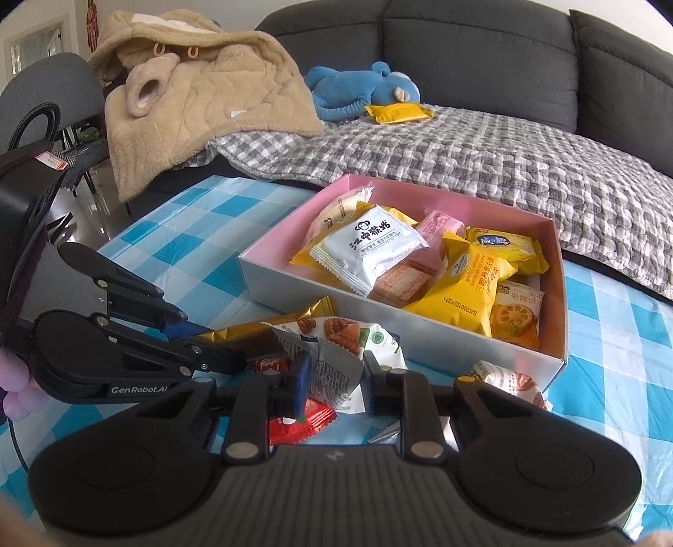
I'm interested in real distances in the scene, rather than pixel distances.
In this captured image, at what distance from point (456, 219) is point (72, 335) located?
329mm

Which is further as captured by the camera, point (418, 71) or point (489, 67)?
point (418, 71)

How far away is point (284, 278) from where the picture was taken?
0.751 ft

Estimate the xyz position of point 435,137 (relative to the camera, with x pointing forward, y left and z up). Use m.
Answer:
(0.424, -0.156, 0.228)

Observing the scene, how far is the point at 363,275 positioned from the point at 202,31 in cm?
99.6

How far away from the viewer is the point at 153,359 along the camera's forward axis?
0.13m

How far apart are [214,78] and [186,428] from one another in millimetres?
859

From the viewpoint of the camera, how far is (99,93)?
2.253ft

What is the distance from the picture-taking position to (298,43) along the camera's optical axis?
82.7 centimetres

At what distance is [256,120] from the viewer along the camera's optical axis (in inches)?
20.83

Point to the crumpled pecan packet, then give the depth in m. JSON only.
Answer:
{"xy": [332, 349], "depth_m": 0.133}

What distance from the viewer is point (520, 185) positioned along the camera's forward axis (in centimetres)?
31.5

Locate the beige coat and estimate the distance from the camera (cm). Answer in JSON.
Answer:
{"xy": [202, 92], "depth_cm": 61.2}

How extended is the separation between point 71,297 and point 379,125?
0.53 meters

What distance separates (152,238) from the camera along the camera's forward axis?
386 millimetres

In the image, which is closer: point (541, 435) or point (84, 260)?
point (541, 435)

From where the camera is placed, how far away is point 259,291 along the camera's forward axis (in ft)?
0.86

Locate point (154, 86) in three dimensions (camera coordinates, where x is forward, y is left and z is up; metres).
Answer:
(0.576, 0.455, 0.507)

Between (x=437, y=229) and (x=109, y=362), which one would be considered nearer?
(x=109, y=362)
